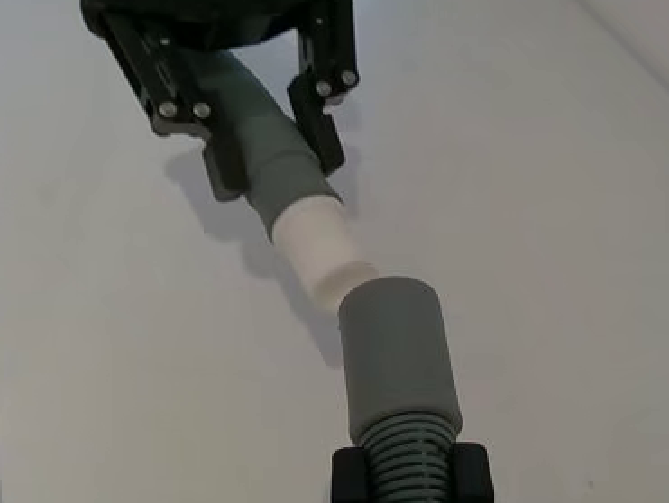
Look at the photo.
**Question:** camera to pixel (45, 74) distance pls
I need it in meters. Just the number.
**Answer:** 0.396

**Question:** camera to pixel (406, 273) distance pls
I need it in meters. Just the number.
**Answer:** 0.333

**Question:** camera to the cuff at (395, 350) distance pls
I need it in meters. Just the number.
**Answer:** 0.167

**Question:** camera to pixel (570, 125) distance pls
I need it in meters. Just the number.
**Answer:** 0.433

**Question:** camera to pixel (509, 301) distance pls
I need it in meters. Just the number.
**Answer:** 0.327

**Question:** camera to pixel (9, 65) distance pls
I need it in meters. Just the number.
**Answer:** 0.400

